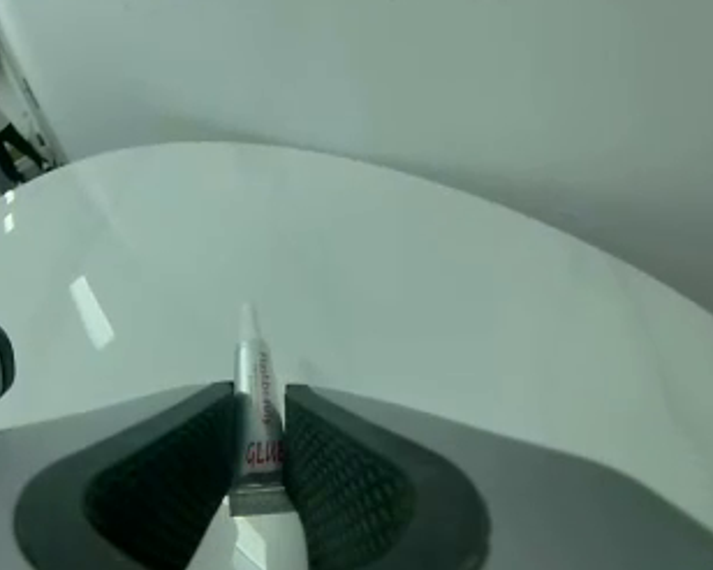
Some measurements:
Between pixel x=325, y=147 and pixel x=89, y=47, how far is it, in inches?
Answer: 28.9 in
Along the viewing direction, how far away is the small white tube at x=258, y=427, in inches?
Answer: 4.3 in
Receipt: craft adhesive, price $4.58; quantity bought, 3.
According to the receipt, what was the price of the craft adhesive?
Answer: The craft adhesive was priced at $4.58.
dist the small white tube at x=258, y=427 to pixel x=547, y=193, in inches?
Answer: 8.4 in
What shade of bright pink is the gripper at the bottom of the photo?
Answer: It isn't pink; it's black.
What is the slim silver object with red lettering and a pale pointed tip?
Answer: It is a tube of glue.
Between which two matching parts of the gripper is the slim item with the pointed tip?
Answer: Fingers
